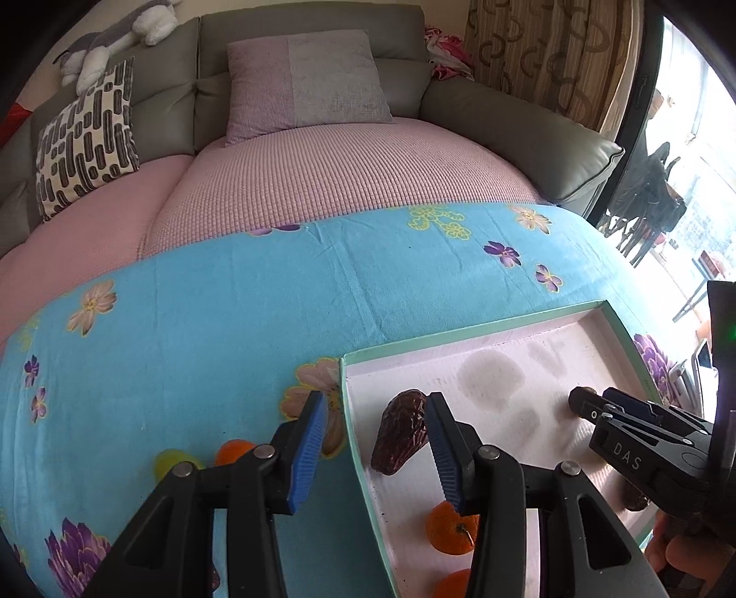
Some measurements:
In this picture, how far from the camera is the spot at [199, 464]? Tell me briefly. Estimated at 135 mm.
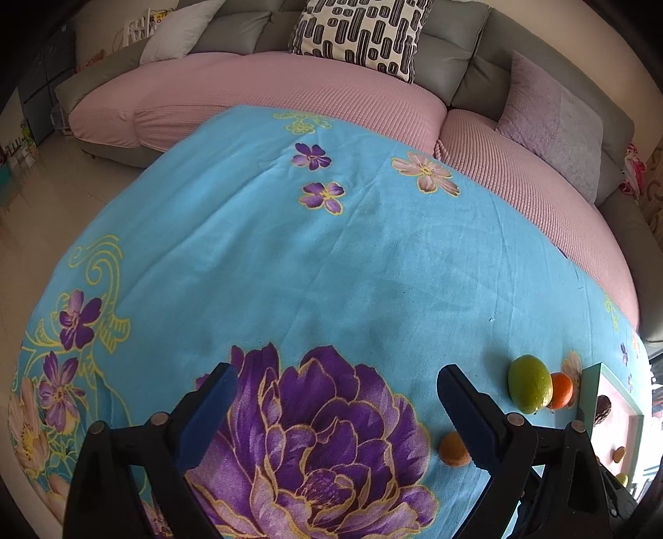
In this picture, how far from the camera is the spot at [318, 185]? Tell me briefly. Estimated at 223 mm.
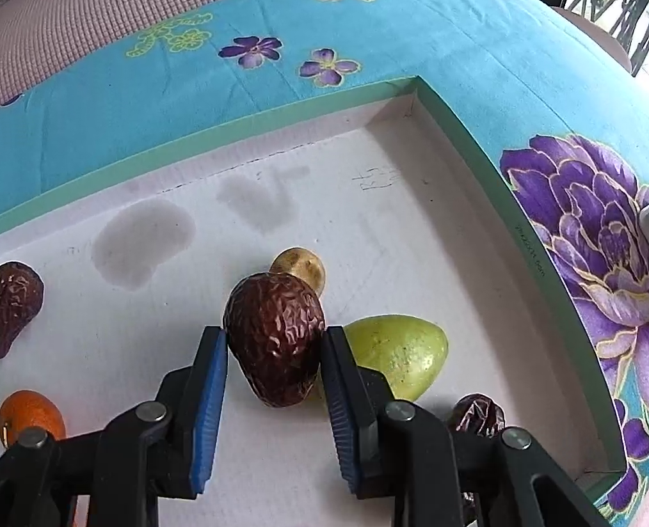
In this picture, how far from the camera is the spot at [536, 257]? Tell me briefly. Estimated at 165 mm.
